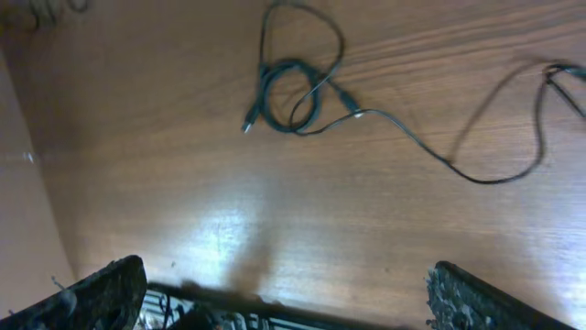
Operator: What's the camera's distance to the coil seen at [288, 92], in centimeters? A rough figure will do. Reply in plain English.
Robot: Depth: 38 cm.
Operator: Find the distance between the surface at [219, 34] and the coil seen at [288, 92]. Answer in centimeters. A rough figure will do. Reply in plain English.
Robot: Roughly 14 cm.
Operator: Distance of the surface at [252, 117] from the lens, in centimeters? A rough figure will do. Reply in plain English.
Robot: It's roughly 40 cm from the lens.
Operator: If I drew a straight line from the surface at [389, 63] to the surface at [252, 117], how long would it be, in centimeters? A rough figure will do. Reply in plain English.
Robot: approx 18 cm
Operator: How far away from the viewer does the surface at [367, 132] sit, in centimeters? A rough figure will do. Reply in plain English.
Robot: Looks like 34 cm.
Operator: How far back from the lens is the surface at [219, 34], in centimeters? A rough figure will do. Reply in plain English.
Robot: Close to 42 cm.
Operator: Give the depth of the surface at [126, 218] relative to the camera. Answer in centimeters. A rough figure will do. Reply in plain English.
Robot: The camera is 63 cm from the surface at [126, 218].
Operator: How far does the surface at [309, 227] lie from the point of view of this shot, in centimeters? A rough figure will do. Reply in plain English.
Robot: Looks like 41 cm.
